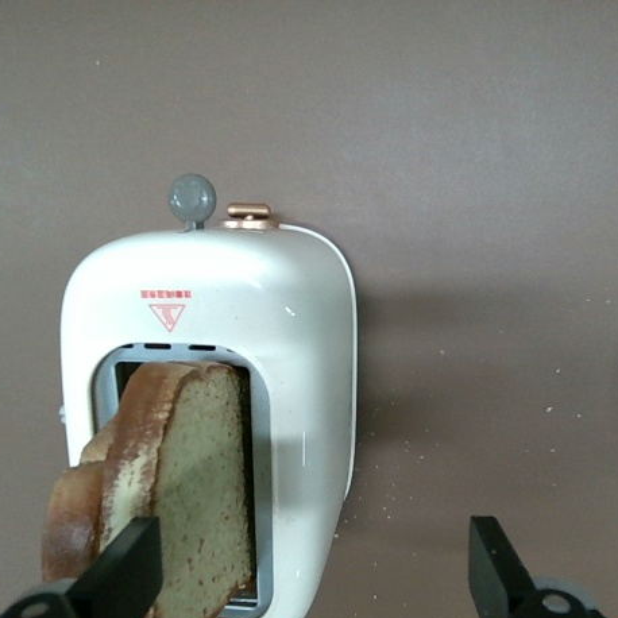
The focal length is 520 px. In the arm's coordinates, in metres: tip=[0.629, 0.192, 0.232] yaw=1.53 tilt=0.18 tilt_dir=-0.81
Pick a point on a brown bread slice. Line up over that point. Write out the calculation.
Brown bread slice: pixel (170, 501)
Where the gripper would land: (375, 343)
Gap right in the image: about -0.054 m
Gap up in the image: about -0.001 m
Image right, in the arm's axes = (cos(yaw), sin(yaw)) = (cos(1.53), sin(1.53)) = (0.041, 0.999)
Image up, in the arm's axes = (-sin(yaw), cos(yaw)) = (-0.999, 0.041)
Move = gap right * image right + gap up * image up = -0.054 * (0.041, 0.999) + (-0.001) * (-0.999, 0.041) = (-0.001, -0.054) m
Target = tip + move = (0.629, 0.192) + (-0.001, -0.054) = (0.628, 0.138) m
Length of the move = sqrt((-0.001)^2 + (-0.054)^2) = 0.054 m
Lined up before the move (within 0.02 m)? 0.054 >= 0.02, so no
